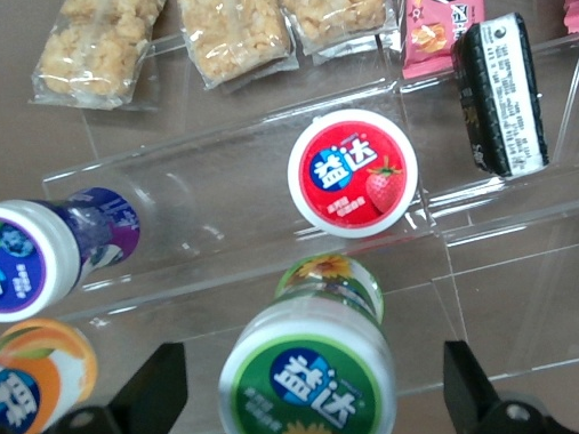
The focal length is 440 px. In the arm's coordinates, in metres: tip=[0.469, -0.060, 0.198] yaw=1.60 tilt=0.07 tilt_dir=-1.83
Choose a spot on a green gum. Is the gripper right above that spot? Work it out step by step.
Green gum: pixel (306, 384)
Spot straight below the gripper: (318, 345)
Gap right in the image ≈ 0.000 m
Gap up in the image ≈ 0.000 m
Image right, in the arm's axes = (cos(yaw), sin(yaw)) = (cos(1.60), sin(1.60)) = (-0.029, 1.000)
Image up, in the arm's axes = (-sin(yaw), cos(yaw)) = (-1.000, -0.029)
Move = gap right × image right + gap up × image up = 0.000 × (-0.029, 1.000) + 0.000 × (-1.000, -0.029) = (0.000, 0.000) m
New position = tip + move = (0.469, -0.060) + (0.000, 0.000) = (0.469, -0.060) m
Length of the move = √(0.000² + 0.000²) = 0.000 m
Lined up (within 0.02 m)? 0.000 < 0.02, so yes
